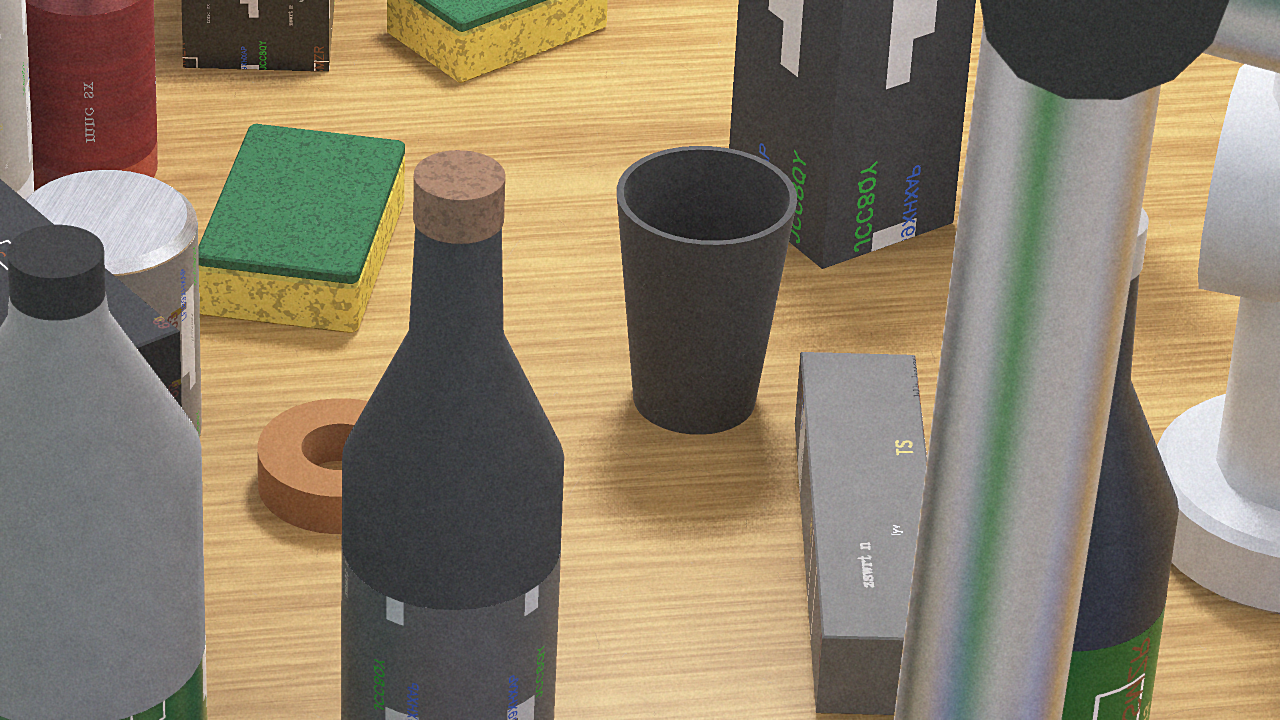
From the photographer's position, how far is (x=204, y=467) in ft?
5.801

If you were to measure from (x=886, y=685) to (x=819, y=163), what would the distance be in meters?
0.315

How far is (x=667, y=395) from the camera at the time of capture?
1791 mm

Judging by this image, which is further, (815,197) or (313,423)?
(815,197)

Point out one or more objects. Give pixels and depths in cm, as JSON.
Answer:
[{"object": "sponge", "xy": [301, 228], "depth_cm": 185.7}, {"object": "bottle", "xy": [452, 488], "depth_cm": 143.5}]

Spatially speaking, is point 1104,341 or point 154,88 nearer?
point 1104,341

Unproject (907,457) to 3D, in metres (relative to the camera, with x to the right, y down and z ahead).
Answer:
(0.108, 0.039, 1.730)

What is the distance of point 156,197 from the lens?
173.1 centimetres

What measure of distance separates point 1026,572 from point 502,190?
254mm

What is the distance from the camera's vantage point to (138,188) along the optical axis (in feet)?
5.696

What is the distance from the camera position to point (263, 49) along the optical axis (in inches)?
79.39

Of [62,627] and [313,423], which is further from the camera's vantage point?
[313,423]

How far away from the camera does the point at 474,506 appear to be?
1438 millimetres

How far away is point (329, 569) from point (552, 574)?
0.254 meters

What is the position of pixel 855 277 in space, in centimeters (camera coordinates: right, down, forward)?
(9.5, -3.6, 190.3)

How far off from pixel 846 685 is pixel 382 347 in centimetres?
30.2

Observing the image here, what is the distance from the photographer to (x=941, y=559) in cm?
124.5

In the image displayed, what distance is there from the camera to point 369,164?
6.238 ft
